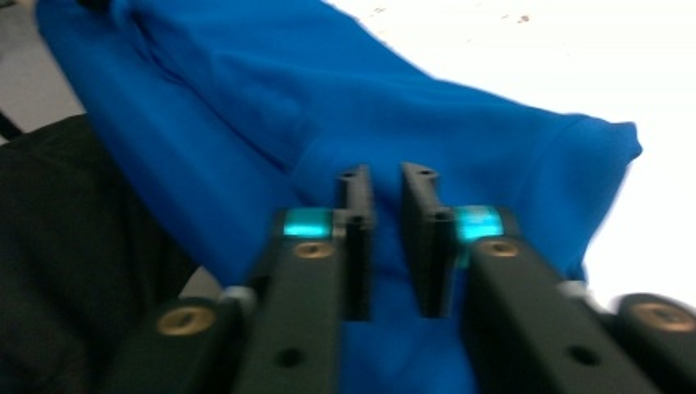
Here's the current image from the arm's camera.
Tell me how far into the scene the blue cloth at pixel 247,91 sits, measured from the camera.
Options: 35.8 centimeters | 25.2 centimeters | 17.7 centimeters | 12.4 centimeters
17.7 centimeters

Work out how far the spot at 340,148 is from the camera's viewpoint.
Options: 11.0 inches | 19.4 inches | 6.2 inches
6.2 inches

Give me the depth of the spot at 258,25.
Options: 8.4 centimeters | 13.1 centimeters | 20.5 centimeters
20.5 centimeters

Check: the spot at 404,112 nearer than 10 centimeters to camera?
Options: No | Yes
No

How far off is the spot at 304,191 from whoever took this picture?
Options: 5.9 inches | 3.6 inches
5.9 inches

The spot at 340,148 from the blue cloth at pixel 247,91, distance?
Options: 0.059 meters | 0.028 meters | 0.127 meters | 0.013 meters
0.059 meters

